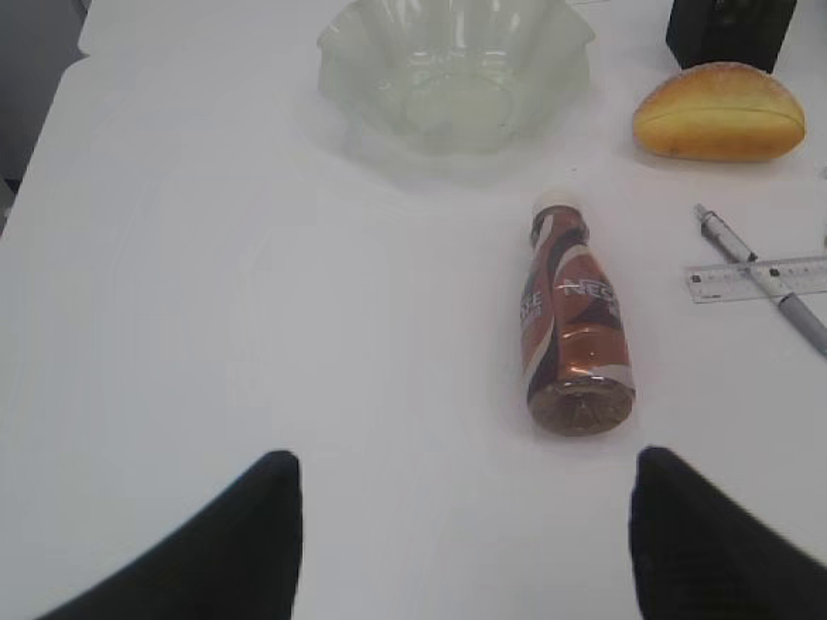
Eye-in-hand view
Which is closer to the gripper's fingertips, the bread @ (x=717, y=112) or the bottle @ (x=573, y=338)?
bottle
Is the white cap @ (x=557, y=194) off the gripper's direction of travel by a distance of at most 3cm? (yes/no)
No
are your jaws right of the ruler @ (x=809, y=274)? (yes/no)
No
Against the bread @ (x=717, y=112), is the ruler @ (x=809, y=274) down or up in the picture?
down
